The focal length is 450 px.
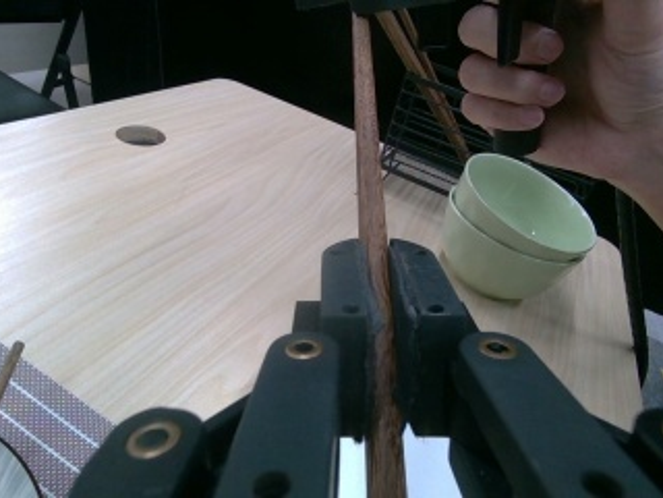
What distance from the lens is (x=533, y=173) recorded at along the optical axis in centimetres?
41.1

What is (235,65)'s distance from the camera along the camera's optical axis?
4.491 ft

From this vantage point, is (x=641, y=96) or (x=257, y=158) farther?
(x=257, y=158)

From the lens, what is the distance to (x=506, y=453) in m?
0.055

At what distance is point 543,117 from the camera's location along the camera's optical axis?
0.227 metres

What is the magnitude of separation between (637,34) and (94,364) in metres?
0.309

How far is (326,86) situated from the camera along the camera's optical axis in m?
1.214

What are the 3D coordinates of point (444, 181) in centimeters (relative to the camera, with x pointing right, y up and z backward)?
(13.8, 8.2, -54.7)

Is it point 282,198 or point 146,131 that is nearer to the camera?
point 282,198

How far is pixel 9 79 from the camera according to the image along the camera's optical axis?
3.311ft

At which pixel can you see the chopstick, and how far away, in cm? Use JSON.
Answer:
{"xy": [373, 258], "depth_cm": 10.5}

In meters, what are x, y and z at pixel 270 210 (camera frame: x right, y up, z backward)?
(-0.057, 0.036, -0.419)

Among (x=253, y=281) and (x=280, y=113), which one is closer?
(x=253, y=281)

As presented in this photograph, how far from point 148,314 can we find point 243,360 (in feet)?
0.226

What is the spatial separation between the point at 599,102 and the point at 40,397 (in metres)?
0.317

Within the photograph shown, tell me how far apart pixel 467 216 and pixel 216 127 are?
32.6cm

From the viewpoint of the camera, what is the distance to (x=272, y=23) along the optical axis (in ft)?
4.037

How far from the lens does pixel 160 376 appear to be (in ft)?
0.828
